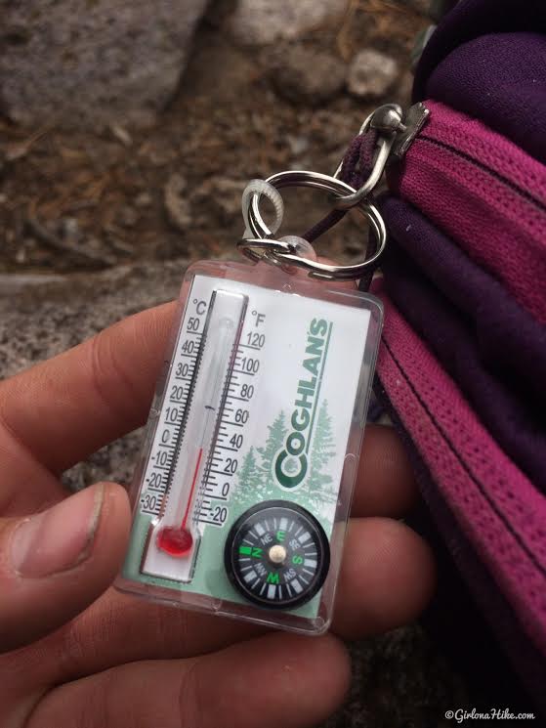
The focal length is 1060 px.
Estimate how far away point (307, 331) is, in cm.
16.3
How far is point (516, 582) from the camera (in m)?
0.135
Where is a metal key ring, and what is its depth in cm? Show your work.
Location: (298, 260)
Opposite edges: (249, 219), (386, 238)
Size in the image = sqrt((386 - 249)^2 + (238 - 219)^2) = 138 px
Actual size: about 2.2 cm
Distance from the camera = focal length * actual size / size in the image = 1060 * 2.2 / 138 = 16.9 cm
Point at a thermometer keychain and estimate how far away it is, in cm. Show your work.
Location: (257, 430)
Opposite edges: (222, 614), (308, 172)
Size in the image = sqrt((308 - 222)^2 + (614 - 172)^2) = 450 px
Actual size: about 6.8 cm
Distance from the camera = focal length * actual size / size in the image = 1060 * 6.8 / 450 = 16.0 cm
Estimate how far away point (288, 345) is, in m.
0.162
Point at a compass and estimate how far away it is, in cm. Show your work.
Location: (277, 555)
Opposite edges: (264, 502), (291, 607)
Size in the image = sqrt((291 - 264)^2 + (607 - 502)^2) = 108 px
Actual size: about 1.6 cm
Distance from the camera = focal length * actual size / size in the image = 1060 * 1.6 / 108 = 15.7 cm
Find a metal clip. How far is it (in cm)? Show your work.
Location: (386, 145)
Opposite edges: (343, 209), (415, 104)
Size in the image = sqrt((415 - 343)^2 + (209 - 104)^2) = 127 px
Actual size: about 2.0 cm
Distance from the camera = focal length * actual size / size in the image = 1060 * 2.0 / 127 = 16.7 cm
